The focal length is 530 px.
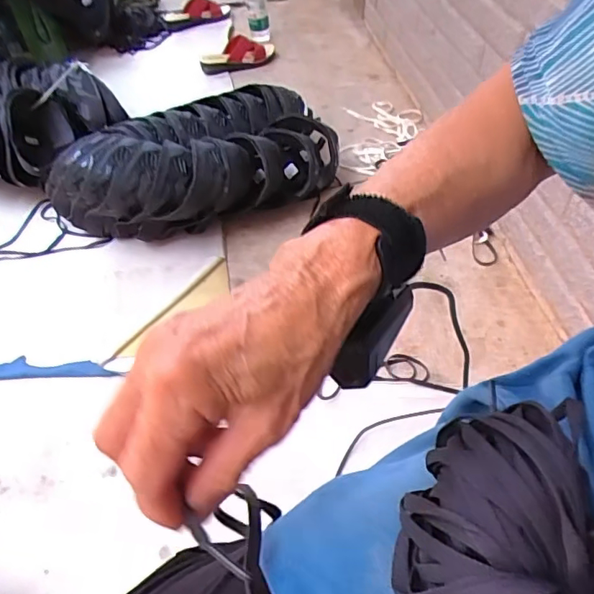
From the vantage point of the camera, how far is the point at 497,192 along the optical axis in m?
0.293

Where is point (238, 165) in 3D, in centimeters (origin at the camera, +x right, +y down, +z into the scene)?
(-11.6, -25.9, 104.5)

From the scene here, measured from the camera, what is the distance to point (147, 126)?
1.148 m

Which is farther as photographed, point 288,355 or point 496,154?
point 496,154

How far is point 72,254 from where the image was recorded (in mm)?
1090

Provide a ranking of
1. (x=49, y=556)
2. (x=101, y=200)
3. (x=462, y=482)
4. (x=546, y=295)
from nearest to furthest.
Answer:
(x=462, y=482) → (x=49, y=556) → (x=546, y=295) → (x=101, y=200)

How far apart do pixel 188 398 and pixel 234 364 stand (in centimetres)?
2.1

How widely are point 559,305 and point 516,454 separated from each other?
698mm

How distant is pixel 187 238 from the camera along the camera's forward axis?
1.074 metres

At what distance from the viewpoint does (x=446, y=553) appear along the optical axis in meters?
0.230

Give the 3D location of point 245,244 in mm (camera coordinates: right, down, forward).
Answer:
(-106, -108, 1091)

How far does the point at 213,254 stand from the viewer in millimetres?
1050

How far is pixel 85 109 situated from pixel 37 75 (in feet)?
0.608

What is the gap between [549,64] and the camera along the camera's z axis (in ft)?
0.902

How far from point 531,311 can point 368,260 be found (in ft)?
2.546

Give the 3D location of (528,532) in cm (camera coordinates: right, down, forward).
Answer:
(9.6, 9.8, 22.0)

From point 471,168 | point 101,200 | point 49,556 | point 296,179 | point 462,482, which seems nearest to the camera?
point 462,482

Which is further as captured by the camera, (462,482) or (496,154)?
(496,154)

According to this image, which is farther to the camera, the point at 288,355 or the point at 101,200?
the point at 101,200

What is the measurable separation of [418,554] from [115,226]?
0.944 meters

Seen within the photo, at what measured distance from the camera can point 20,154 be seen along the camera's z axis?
1111 mm

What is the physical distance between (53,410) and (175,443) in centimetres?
71.9

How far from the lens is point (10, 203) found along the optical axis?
1.215 meters
